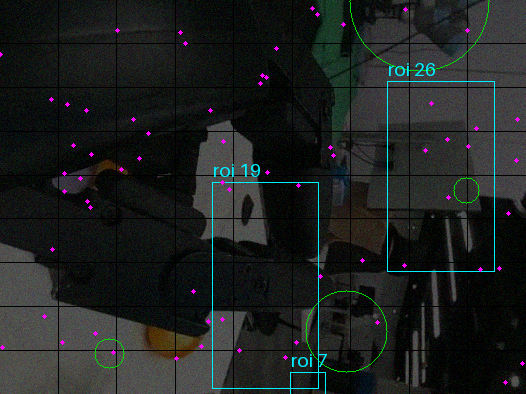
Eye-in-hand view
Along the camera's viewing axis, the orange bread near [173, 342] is 1.3 ft out.
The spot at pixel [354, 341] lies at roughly 18.8 ft from the camera.
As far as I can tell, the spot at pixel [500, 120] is 6.6 ft from the camera.
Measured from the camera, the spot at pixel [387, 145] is 4.9 ft away.
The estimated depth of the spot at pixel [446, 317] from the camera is 17.1 ft.
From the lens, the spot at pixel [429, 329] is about 17.8 ft away.
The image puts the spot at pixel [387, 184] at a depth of 4.4 ft.
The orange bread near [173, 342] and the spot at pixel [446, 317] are 18.5 ft apart.
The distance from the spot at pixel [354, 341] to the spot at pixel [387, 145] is 16.1 ft.
